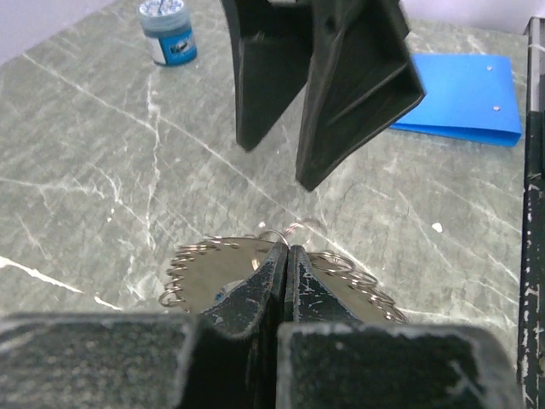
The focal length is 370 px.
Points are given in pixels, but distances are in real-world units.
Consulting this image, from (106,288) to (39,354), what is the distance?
30.7cm

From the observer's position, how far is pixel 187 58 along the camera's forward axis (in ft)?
1.760

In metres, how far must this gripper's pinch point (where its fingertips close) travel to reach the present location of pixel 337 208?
0.205

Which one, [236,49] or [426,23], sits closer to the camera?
[236,49]

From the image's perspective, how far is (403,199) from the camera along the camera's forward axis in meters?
0.346

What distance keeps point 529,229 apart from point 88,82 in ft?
1.838

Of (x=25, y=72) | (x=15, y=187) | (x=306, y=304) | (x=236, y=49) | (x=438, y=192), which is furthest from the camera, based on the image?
(x=25, y=72)

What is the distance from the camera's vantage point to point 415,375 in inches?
1.18

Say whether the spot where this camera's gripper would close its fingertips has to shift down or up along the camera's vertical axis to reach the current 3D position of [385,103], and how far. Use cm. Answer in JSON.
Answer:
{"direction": "up", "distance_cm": 7.2}

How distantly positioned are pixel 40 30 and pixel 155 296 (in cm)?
53.1

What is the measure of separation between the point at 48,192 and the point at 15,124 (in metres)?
0.142

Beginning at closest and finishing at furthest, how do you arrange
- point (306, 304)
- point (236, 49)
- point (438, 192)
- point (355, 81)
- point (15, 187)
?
point (306, 304), point (355, 81), point (236, 49), point (438, 192), point (15, 187)

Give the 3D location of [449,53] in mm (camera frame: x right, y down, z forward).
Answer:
(260, -222, 517)

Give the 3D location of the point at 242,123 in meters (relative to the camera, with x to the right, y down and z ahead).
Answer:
(-0.019, -0.051, 0.238)

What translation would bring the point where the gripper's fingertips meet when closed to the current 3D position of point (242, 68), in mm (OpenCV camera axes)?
(-25, -100, 76)

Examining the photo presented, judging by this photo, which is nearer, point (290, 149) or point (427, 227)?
point (427, 227)

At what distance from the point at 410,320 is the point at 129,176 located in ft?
1.007

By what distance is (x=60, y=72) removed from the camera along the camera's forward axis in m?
0.546

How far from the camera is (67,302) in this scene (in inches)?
12.10

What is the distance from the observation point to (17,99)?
0.507m

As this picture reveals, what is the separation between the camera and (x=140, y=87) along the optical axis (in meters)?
0.505

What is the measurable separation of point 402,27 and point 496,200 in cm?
24.7

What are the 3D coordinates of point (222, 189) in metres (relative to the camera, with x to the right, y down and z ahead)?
(-0.049, -0.015, 0.374)

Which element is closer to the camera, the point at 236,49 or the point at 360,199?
the point at 236,49

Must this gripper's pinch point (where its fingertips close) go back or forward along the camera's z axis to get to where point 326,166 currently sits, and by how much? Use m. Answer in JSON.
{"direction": "forward", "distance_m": 0.041}

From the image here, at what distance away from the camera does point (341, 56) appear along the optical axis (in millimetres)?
166

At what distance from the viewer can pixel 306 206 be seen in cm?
35.1
